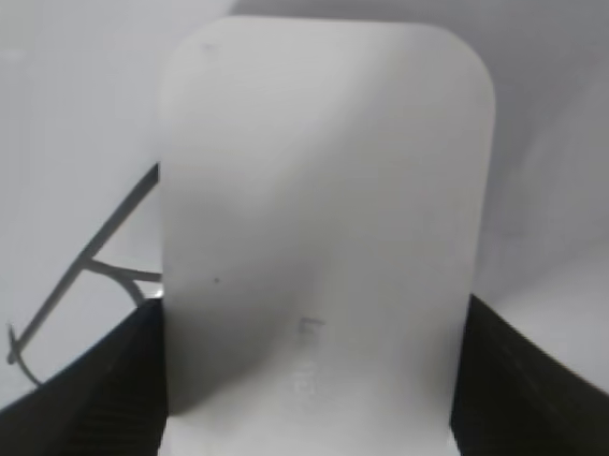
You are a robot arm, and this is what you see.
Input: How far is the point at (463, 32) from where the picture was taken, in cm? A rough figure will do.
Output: About 12cm
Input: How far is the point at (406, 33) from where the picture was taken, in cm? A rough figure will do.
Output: About 9cm
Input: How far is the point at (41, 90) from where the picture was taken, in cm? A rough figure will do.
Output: About 13cm
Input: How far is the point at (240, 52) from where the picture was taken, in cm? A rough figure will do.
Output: About 9cm
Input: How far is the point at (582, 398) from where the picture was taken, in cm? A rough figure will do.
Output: About 8cm
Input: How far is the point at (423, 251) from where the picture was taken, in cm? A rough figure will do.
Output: About 10cm
